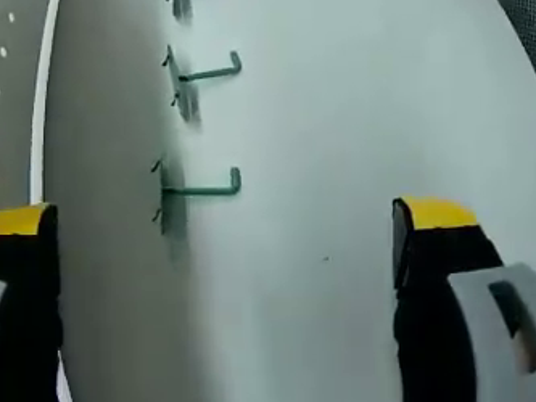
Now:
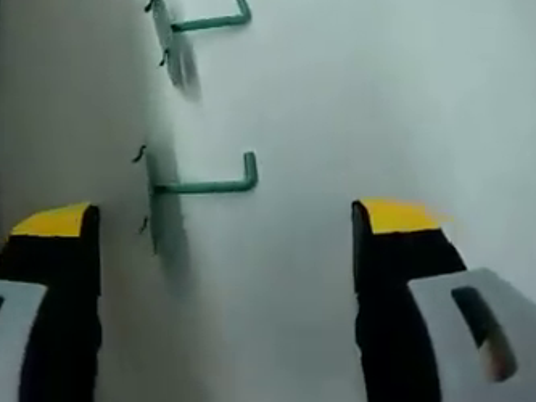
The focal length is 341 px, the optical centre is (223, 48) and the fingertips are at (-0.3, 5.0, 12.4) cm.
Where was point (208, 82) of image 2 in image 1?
[208, 117]
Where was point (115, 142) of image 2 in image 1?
[138, 159]
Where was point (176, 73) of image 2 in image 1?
[184, 110]
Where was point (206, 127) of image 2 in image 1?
[206, 149]
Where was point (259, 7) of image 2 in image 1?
[250, 60]
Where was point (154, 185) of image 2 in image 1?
[164, 188]
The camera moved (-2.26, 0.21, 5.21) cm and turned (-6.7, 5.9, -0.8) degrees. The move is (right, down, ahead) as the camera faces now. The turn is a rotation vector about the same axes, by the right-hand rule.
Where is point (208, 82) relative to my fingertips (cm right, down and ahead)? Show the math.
Same point in image 1: (208, 117)
Lens distortion: small
Corrected for the turn = (208, 117) rotated by (6.7, -5.9, 0.8) degrees = (172, 76)
Parallax in x = 172 - 208 = -36 px
Pixels from centre = 172 - 223 = -51 px
Depth = (focal length × move right - pixels from centre × move ahead) / parallax = (341 × (-2.26) - (-51) × 5.21) / (-36) = (-770.66 - (-265.71)) / (-36) = -504.95 / (-36) = 14.0 cm
Right of the camera = (x - centre x) × depth / focal length = (208 - 223) × 14.0 / 341 = -0.6 cm
Down from the camera = (y - centre y) × depth / focal length = (82 - 48) × 14.0 / 341 = 1.4 cm
Offset = (right, down, depth) - fingertips = (-0.6, 1.4, 14.0) - (-0.3, 5.0, 12.4) = (-0.3, -3.6, 1.6) cm
Between the fingers? no
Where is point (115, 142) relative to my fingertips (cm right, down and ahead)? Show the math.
Same point in image 1: (138, 159)
Lens distortion: small
Corrected for the turn = (138, 159) rotated by (6.7, -5.9, 0.8) degrees = (102, 118)
Parallax in y = 118 - 142 = -24 px
Pixels from centre = 118 - 48 = 70 px
Depth = (focal length × move down - pixels from centre × move ahead) / parallax = (341 × 0.21 - 70 × 5.21) / (-24) = (71.61 - 364.7) / (-24) = -293.09 / (-24) = 12.2 cm
Right of the camera ≈ -4.1 cm
Down from the camera ≈ 3.6 cm
Offset = (right, down, depth) - fingertips = (-4.1, 3.6, 12.2) - (-0.3, 5.0, 12.4) = (-3.8, -1.4, -0.2) cm
Between the fingers? maybe
